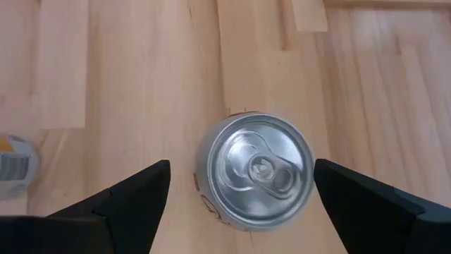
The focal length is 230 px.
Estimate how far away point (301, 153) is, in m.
0.11
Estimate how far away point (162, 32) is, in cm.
24.7
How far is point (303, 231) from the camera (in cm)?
22.9
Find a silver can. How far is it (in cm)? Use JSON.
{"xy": [254, 173], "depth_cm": 10.7}
